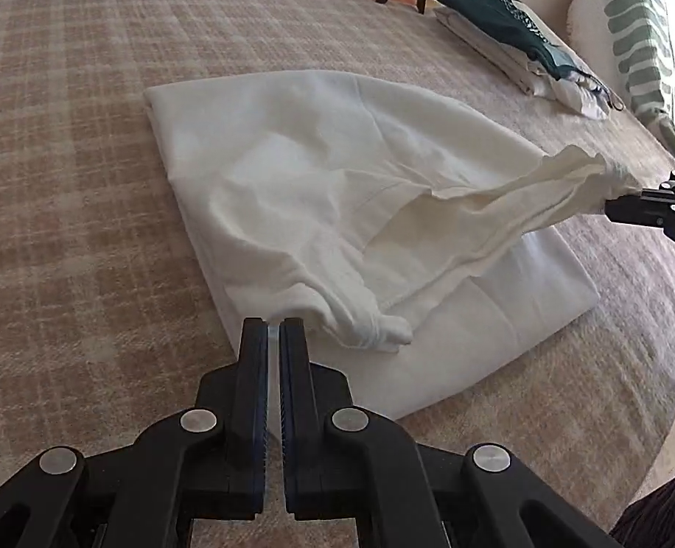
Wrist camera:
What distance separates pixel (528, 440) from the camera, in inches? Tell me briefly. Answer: Looks like 7.8 in.
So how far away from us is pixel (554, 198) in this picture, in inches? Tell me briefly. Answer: The camera is 8.6 in from pixel (554, 198).
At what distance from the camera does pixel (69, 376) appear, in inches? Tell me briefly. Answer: The depth is 5.5 in.
